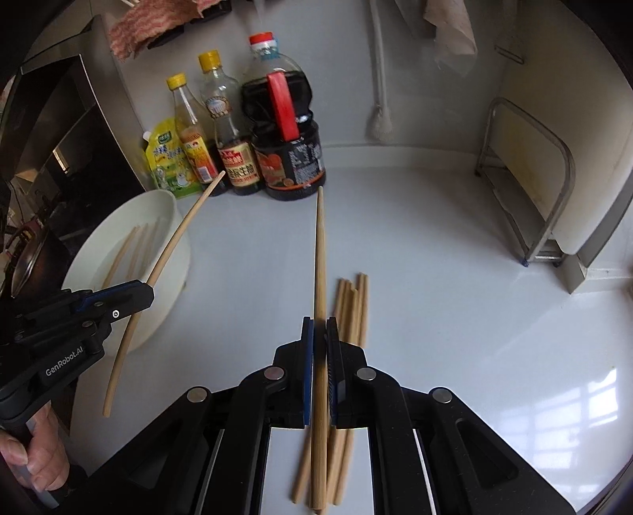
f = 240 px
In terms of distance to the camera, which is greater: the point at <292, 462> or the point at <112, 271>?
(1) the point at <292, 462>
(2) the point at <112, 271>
2

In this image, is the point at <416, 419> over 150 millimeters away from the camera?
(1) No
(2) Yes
1

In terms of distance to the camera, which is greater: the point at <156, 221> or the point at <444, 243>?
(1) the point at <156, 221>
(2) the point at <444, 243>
1

